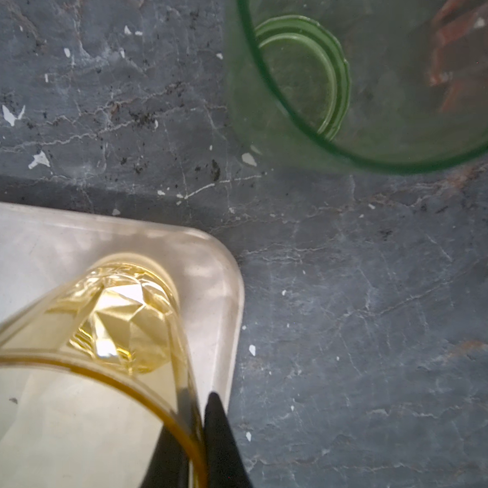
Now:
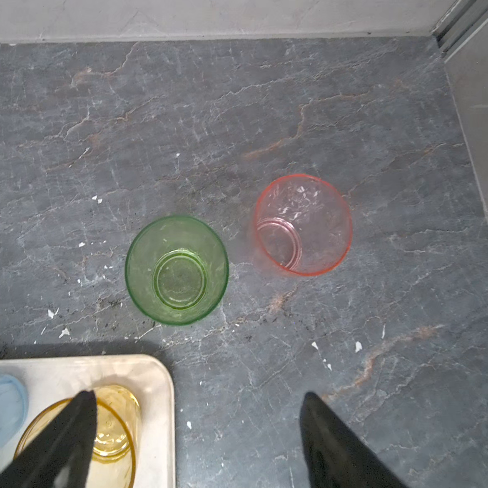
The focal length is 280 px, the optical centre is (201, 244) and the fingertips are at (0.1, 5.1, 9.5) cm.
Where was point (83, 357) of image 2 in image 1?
[77, 213]
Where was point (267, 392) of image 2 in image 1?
[389, 323]
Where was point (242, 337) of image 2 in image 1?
[374, 230]
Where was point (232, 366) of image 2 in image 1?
[343, 275]
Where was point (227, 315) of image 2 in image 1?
[358, 186]
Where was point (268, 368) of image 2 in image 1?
[402, 289]
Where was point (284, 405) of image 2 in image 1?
[409, 346]
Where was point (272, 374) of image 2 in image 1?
[405, 299]
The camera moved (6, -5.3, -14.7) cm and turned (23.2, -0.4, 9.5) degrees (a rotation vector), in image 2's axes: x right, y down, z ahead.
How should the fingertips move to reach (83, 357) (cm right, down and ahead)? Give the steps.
In image 1: (77, 213)
Lens distortion: small
Corrected for the turn = (77, 213) rotated by (-23.2, 0.4, -9.5) degrees = (79, 351)
Disparity in y = 351 - 357 = -6 px, too small to triangulate
Estimated depth ≈ 28.0 cm
Right of the camera ≈ -11.7 cm
Down from the camera ≈ 10.5 cm
From the fingertips = (right, down, depth) - fingertips = (-11.7, 10.5, 28.0) - (0.1, 5.1, 9.5) = (-11.8, 5.4, 18.5) cm
If I closed now, would that point be between the fingertips? no
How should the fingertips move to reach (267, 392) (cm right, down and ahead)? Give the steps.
In image 1: (389, 323)
Lens distortion: small
Corrected for the turn = (389, 323) rotated by (-23.2, 0.4, -9.5) degrees = (454, 426)
Disparity in x = 454 - 267 = 187 px
Pixels from centre = 454 - 201 = 253 px
Depth = (focal length · move right - pixels from centre · move ahead) / disparity = (280 · 6 - 253 · (-14.7)) / 187 = (1680 - (-3719.1)) / 187 = 5399.1 / 187 = 28.9 cm
Right of the camera ≈ 6.9 cm
Down from the camera ≈ 14.2 cm
From the fingertips = (right, down, depth) - fingertips = (6.9, 14.2, 28.9) - (0.1, 5.1, 9.5) = (6.8, 9.1, 19.4) cm
If I closed now, would that point be between the fingertips? no
